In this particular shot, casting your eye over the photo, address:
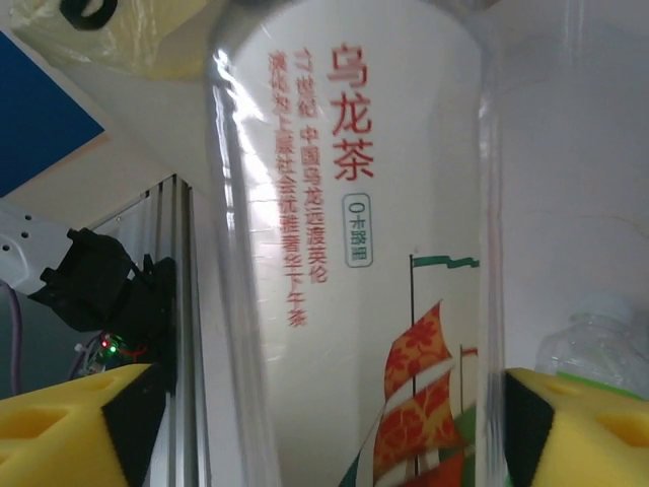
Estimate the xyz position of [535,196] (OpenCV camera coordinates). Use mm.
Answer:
(199, -44, 369)

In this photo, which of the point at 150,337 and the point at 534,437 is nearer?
the point at 534,437

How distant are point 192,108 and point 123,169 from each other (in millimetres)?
383

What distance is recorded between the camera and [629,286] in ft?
0.952

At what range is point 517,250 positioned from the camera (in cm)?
34.5

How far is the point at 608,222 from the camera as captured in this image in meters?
0.324

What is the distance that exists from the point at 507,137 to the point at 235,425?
0.398 metres

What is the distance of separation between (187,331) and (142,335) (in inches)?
2.00

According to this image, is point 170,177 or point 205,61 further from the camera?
point 170,177

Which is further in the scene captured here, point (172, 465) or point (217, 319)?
point (217, 319)

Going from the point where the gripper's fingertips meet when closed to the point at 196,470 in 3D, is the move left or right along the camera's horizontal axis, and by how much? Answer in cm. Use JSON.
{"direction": "left", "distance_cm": 11.4}

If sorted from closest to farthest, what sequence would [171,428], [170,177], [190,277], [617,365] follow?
1. [617,365]
2. [171,428]
3. [190,277]
4. [170,177]

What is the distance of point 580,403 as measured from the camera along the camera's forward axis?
0.072 metres

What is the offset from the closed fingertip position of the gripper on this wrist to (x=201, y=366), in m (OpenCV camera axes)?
(-0.130, 0.097, 0.328)

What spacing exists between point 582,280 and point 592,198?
0.272 feet

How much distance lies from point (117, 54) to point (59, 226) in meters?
0.181

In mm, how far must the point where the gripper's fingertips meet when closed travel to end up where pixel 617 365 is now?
231

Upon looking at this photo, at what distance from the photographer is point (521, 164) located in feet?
1.300

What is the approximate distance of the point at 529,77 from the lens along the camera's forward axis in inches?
18.24

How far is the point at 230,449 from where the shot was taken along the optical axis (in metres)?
0.351

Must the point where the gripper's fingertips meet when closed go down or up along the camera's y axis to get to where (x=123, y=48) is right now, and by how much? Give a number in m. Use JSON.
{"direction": "up", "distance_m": 0.186}

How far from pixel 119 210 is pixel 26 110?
0.703ft

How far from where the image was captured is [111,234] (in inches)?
26.93

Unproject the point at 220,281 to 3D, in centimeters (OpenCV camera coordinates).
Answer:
(-12.3, 4.6, 48.3)

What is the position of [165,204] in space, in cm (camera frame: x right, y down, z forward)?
(-26.1, -6.5, 66.1)

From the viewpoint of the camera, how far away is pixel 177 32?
307 mm

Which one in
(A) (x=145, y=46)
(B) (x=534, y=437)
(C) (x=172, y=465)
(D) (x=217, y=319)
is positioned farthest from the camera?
(D) (x=217, y=319)
